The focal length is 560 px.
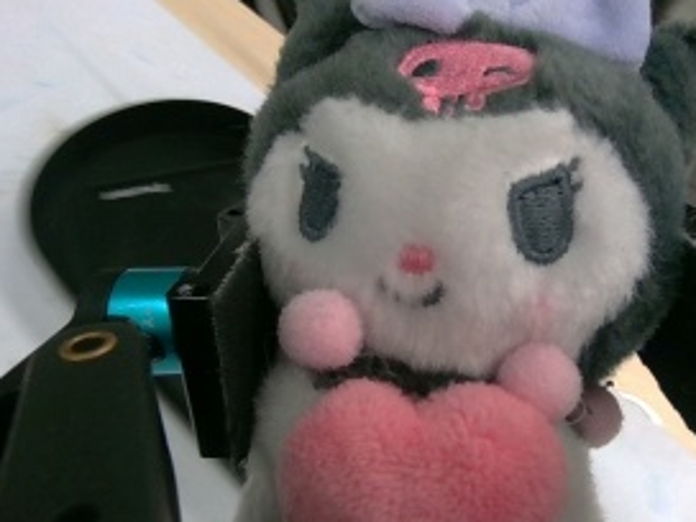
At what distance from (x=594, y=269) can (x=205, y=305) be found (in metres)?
0.055

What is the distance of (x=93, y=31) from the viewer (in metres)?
0.433

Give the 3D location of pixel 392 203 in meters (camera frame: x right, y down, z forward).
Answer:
(0.007, -0.008, 0.079)

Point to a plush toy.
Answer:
(456, 252)

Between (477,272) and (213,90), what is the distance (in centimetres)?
38.0

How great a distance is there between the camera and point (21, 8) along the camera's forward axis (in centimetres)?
43.7

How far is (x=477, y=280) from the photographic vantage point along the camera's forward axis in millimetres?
76

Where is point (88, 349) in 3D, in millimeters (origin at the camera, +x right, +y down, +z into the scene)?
(-33, 11, 76)

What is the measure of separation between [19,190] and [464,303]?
13.59 inches

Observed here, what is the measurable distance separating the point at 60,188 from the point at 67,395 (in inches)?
12.14

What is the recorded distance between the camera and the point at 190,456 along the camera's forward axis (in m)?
0.276

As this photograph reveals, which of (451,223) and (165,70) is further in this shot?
(165,70)

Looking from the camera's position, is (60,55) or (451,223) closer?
(451,223)

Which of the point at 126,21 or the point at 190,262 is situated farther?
the point at 126,21

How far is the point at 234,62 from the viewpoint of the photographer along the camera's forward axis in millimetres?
438

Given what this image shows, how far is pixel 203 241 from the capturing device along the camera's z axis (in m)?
0.325

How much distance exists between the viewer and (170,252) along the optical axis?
0.321m

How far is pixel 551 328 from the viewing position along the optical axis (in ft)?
0.252
